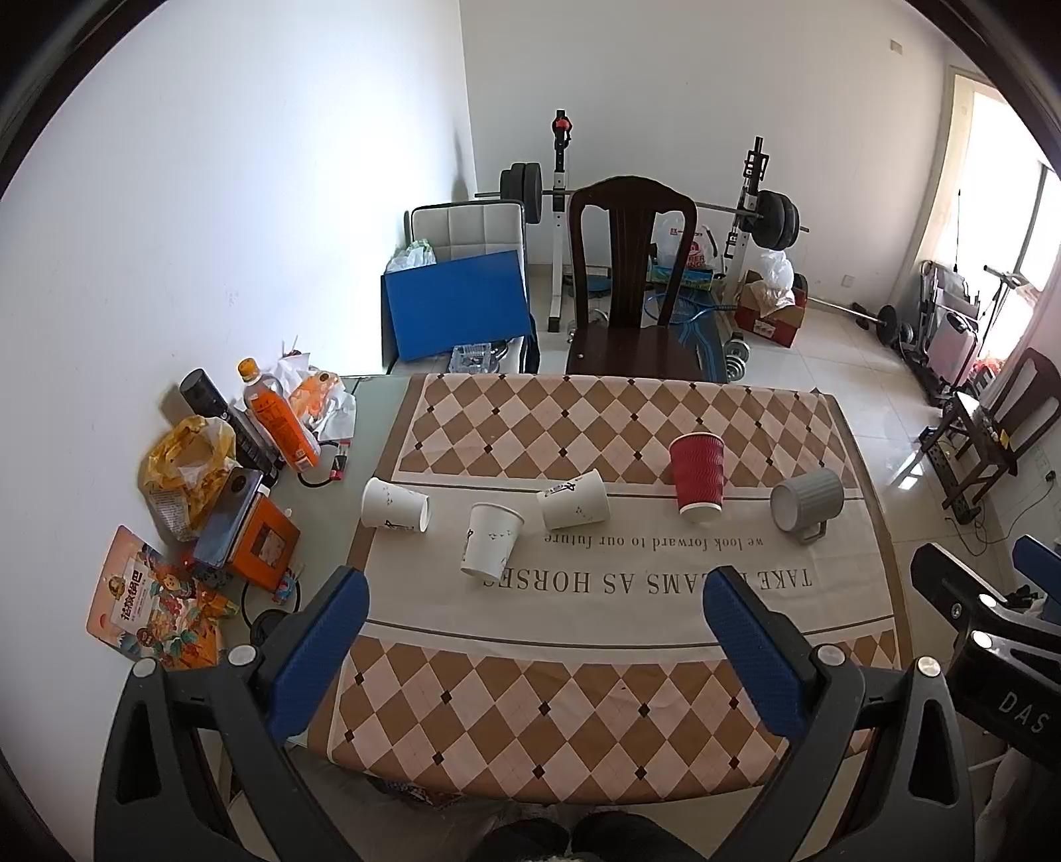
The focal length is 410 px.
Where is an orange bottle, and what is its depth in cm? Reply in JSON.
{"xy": [263, 393], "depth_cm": 51.6}
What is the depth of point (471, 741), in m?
0.40
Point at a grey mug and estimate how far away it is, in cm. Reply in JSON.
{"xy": [804, 501], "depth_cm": 50.0}
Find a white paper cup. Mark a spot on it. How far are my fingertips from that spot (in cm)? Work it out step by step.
Where the fingertips would meet: at (532, 556), depth ≈ 13.1 cm
White paper cup: at (495, 525), depth ≈ 51.8 cm
Ahead = object depth − fingertip depth = 51.8 − 13.1 = 38.7 cm
Right of the fingertips ≈ -4.9 cm
Down from the fingertips ≈ 6.2 cm
Total distance = √(ahead² + right² + down²) = √(38.7² + (-4.9)² + 6.2²) = 39.5 cm
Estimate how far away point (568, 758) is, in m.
0.39
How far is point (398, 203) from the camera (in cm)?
114.6
